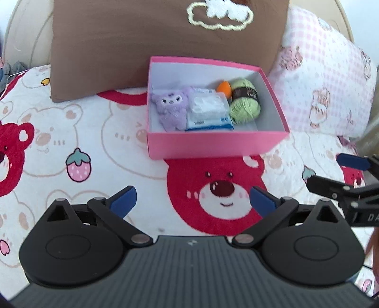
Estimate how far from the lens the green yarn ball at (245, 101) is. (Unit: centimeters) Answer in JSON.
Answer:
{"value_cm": 39.5}
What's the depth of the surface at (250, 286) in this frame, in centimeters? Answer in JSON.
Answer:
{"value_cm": 3.7}
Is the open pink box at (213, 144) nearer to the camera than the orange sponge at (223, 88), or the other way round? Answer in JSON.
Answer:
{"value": "open pink box"}
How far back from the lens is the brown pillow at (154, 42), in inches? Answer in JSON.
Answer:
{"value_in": 13.6}
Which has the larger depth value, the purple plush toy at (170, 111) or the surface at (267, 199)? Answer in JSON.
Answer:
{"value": "purple plush toy at (170, 111)"}
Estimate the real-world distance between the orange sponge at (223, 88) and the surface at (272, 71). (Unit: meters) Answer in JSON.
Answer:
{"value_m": 0.174}
